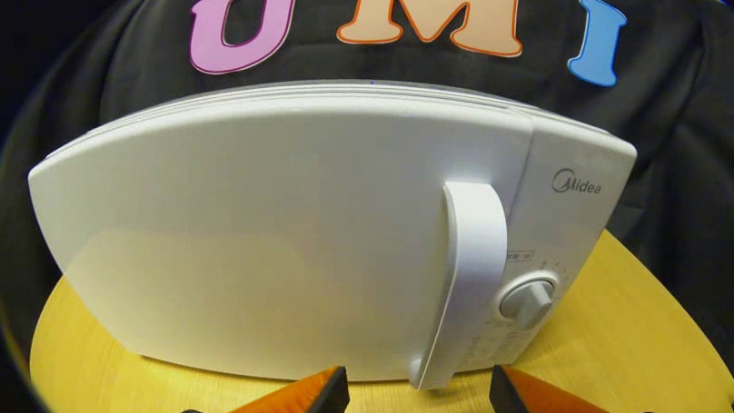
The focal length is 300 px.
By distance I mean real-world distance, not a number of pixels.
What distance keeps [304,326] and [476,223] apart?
0.424 ft

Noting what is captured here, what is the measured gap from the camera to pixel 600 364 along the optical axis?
194mm

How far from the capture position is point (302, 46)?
479 millimetres

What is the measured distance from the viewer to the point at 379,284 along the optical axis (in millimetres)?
143

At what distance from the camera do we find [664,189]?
48.8cm

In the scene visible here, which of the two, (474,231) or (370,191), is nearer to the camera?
(474,231)

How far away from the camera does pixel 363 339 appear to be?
16.9 centimetres

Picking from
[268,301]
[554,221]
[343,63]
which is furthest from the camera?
[343,63]

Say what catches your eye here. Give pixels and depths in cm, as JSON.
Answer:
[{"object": "white microwave", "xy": [275, 246], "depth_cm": 13.2}, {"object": "round knob", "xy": [527, 297], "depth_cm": 13.9}]

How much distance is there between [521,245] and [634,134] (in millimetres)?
704

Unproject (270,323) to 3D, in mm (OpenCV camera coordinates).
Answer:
(-64, 80, 163)

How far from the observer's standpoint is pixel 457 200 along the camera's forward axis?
0.100m

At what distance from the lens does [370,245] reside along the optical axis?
13.1cm

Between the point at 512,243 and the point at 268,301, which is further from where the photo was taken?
the point at 268,301

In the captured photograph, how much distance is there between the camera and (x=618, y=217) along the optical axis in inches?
22.97

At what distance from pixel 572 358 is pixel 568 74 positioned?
23.69 inches

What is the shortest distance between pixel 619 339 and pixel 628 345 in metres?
0.018

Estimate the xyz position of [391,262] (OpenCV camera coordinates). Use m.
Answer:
(0.011, 0.030, 0.136)
